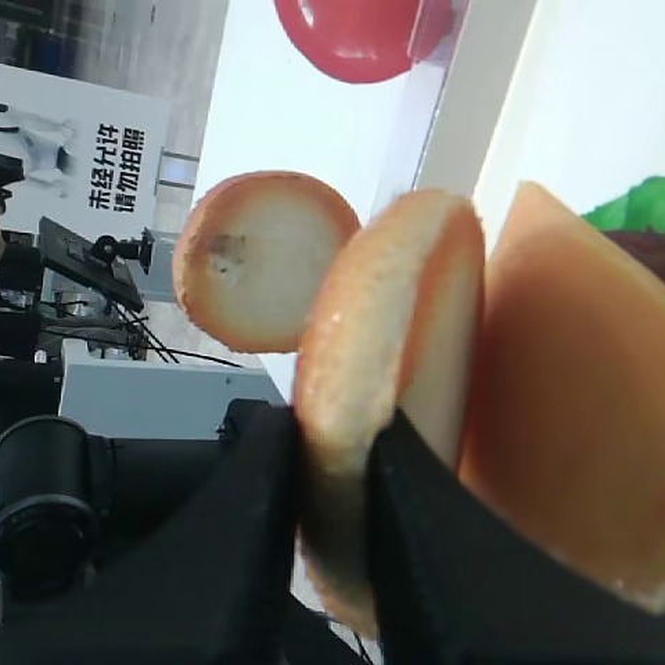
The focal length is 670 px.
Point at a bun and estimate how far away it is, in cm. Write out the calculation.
Position in the image: (259, 243)
Opposite edges: (214, 337), (299, 174)
Span in the image = √((299 - 214)² + (337 - 174)²) = 184 px
Physical span ≈ 8.9 cm
Depth = focal length × physical span / span in the image = 670 × 8.9 / 184 = 32.4 cm
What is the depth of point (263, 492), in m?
0.087
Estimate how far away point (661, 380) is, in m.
0.119
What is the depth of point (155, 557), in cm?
7.2
